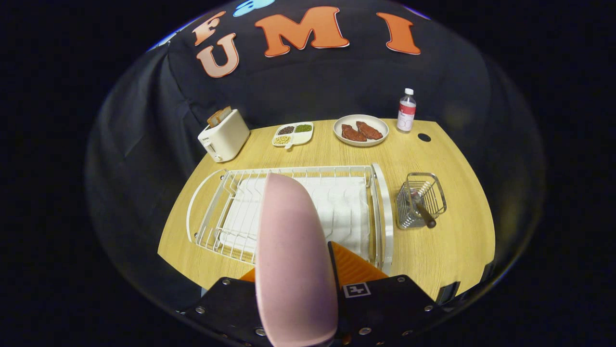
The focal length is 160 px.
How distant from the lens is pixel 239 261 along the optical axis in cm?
29.7

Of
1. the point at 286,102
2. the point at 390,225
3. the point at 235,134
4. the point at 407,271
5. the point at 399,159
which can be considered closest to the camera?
the point at 390,225

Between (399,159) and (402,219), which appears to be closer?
(402,219)

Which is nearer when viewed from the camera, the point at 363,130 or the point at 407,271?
the point at 407,271

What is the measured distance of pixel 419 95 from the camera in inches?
17.79

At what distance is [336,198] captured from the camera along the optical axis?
0.357m

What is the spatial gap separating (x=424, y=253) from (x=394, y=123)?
539mm

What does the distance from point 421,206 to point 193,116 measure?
3.779ft

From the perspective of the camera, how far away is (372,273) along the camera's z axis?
0.081 meters

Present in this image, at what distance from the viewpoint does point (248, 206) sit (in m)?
0.389

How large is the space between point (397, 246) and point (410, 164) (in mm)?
269

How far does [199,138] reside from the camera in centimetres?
44.2

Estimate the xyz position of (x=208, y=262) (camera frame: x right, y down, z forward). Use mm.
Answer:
(-283, 259, 298)

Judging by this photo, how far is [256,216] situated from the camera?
14.39 inches

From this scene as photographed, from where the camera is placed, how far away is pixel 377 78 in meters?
0.452

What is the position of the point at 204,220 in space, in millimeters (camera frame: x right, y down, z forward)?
(-253, 111, 294)

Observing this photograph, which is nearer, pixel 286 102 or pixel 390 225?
pixel 390 225

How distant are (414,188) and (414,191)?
1.1 centimetres

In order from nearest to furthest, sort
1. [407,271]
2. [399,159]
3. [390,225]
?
[390,225] → [407,271] → [399,159]

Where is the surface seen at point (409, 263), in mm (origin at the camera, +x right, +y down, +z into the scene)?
(195, 192, 226)

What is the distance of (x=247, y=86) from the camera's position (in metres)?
0.562

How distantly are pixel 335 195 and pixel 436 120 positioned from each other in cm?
66.5

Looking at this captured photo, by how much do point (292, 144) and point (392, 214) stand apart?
39.7 cm
